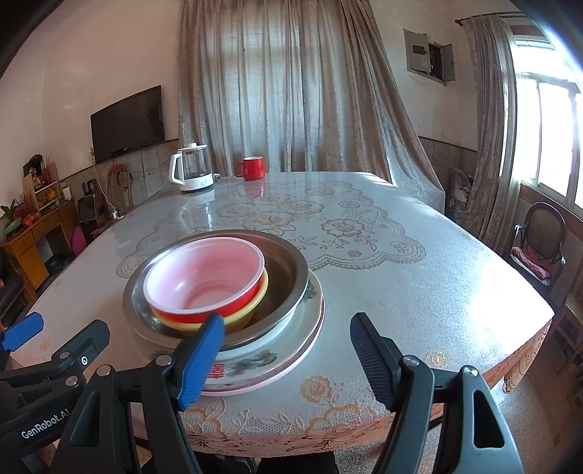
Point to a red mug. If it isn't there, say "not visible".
(251, 168)
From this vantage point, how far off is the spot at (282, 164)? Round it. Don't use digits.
One hundred ninety-four centimetres.
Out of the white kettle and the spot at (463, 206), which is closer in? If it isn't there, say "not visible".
The white kettle.
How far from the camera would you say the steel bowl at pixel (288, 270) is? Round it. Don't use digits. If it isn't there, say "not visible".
Twenty-one centimetres.
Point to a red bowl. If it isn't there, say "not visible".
(204, 274)
